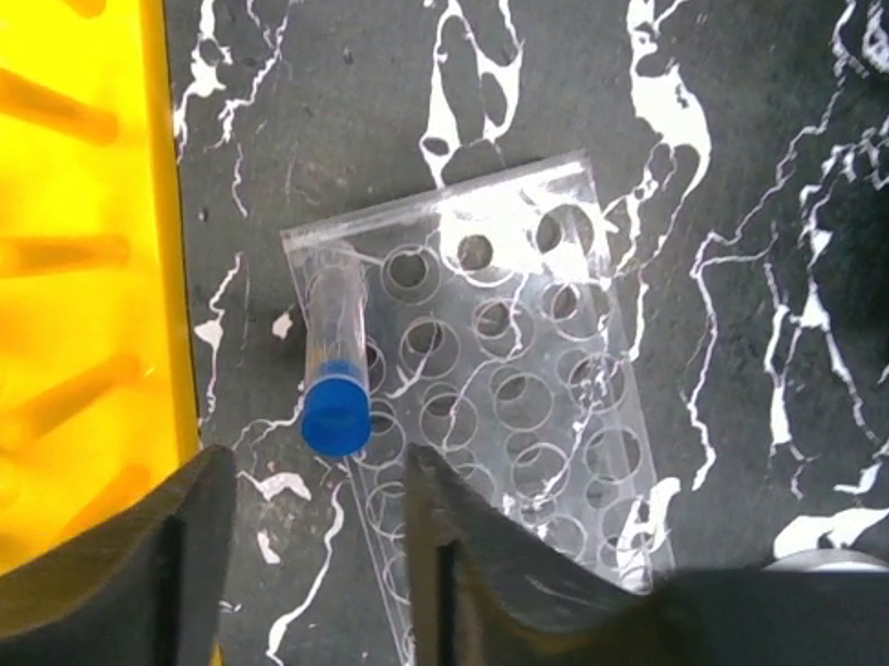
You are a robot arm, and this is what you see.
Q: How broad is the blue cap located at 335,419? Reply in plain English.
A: It's about 12 millimetres across.
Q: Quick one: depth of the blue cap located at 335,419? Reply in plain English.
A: Roughly 140 millimetres from the viewpoint.
